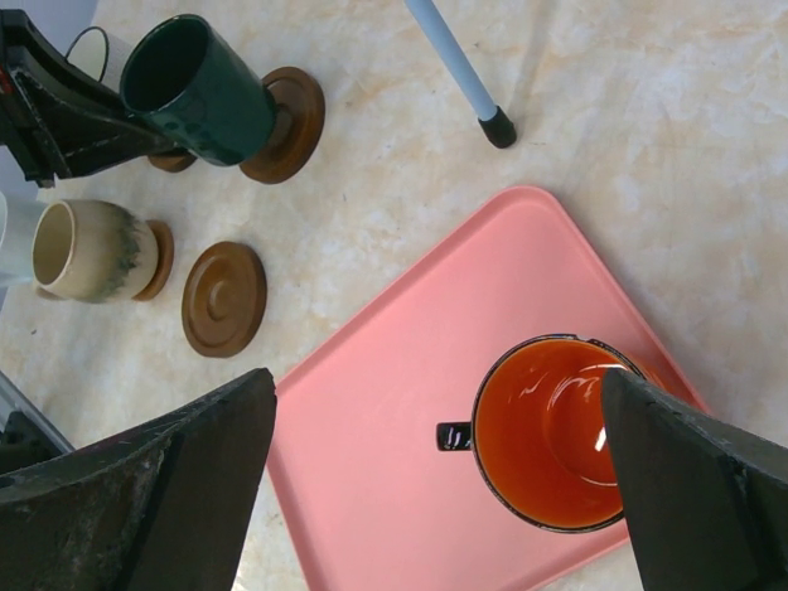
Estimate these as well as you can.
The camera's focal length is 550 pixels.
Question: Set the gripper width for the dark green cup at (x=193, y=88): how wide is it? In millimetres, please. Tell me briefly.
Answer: The dark green cup at (x=193, y=88) measures 81mm across.

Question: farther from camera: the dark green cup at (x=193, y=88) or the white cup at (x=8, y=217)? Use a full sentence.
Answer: Of the dark green cup at (x=193, y=88) and the white cup at (x=8, y=217), the one with the larger depth is the white cup.

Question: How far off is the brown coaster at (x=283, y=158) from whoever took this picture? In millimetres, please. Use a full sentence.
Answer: Along the camera's viewing axis, the brown coaster at (x=283, y=158) is 483mm out.

